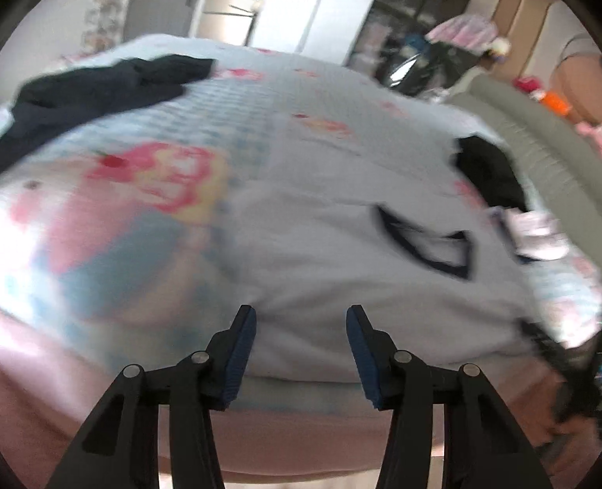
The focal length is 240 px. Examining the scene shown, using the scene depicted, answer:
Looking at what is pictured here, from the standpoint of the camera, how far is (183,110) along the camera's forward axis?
0.913 ft

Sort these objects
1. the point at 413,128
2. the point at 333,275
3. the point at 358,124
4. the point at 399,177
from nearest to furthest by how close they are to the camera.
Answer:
the point at 333,275
the point at 399,177
the point at 358,124
the point at 413,128

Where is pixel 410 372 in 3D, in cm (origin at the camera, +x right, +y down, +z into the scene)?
(3.5, 4.1, 6.4)

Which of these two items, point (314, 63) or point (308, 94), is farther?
point (314, 63)

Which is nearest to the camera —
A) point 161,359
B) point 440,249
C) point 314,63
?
point 161,359

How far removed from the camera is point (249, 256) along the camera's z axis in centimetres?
14.8

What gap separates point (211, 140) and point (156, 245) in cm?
16.1

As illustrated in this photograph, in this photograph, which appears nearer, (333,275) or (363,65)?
(333,275)

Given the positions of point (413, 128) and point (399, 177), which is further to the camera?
point (413, 128)

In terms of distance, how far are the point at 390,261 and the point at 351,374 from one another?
0.313 ft

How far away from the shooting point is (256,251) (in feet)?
0.498

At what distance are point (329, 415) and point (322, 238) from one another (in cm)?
12.2

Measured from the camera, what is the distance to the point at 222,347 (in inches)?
3.10

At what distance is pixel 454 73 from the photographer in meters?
1.522

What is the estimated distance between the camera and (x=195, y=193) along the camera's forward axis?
167mm

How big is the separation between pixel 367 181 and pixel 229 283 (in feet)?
0.729

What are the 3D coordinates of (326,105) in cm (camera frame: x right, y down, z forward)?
(6.1, -32.5, 49.5)

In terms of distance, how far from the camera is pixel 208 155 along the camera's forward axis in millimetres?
204

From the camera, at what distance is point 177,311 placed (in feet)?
0.340

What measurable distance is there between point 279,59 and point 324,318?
42.57 inches

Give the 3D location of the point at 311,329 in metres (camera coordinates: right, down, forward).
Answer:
(0.006, 0.047, 0.128)

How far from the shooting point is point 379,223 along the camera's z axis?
8.25 inches

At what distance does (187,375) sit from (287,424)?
6.9cm
